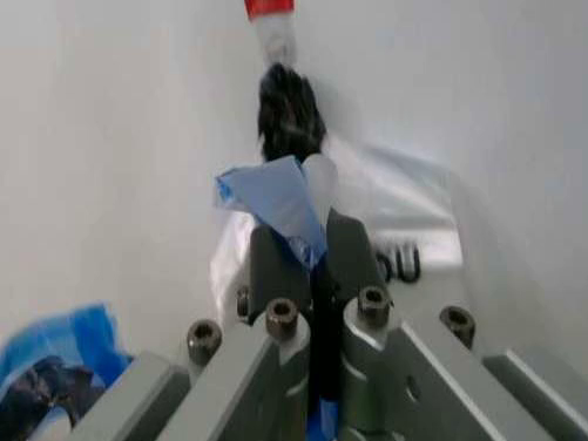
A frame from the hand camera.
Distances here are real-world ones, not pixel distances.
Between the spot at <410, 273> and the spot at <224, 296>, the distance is 21 centimetres.
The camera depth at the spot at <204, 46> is 47 centimetres.
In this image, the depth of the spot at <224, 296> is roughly 45 centimetres.
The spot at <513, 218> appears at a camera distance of 43 centimetres.
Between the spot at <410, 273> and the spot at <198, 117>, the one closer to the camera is the spot at <410, 273>.
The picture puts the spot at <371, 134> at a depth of 45 centimetres.
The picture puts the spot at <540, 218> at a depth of 43 centimetres.
